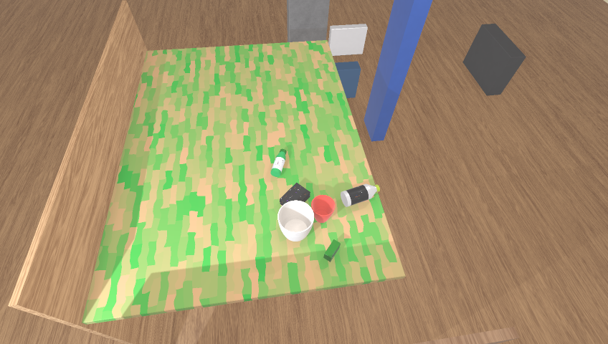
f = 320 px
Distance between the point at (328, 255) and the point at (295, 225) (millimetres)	183 millimeters
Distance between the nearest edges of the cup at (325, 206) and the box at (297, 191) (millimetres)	54 millimeters
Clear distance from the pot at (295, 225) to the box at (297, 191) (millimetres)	11 millimeters
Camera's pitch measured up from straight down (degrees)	36 deg
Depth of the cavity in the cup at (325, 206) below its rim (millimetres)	88 millimeters
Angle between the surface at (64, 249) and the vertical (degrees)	0 deg
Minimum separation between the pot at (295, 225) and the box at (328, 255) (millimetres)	87 millimeters
